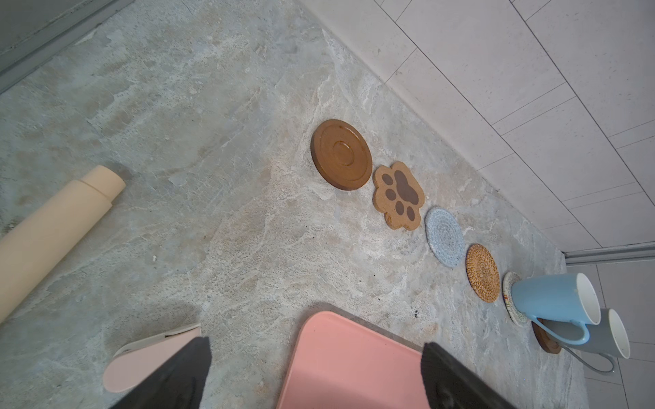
Q1. what depth is the surface at (539, 187) at
(in millimeters) A rough figure will do. Don't use digits.
A1. five hundred ninety-nine millimetres

Q2. Need depth of the surface at (48, 372) from the camera. (in millimeters) A rough figure will do. Don't use digits.
A2. one hundred sixty-seven millimetres

Q3. What's the z-distance of the surface at (517, 351) from the camera, in millimeters? A rough figure will do. Don't use digits.
A3. four hundred fifty-eight millimetres

Q4. please estimate depth for the surface at (154, 196)
(in millimeters) A rough figure will do. Don't use digits.
A4. two hundred twenty-nine millimetres

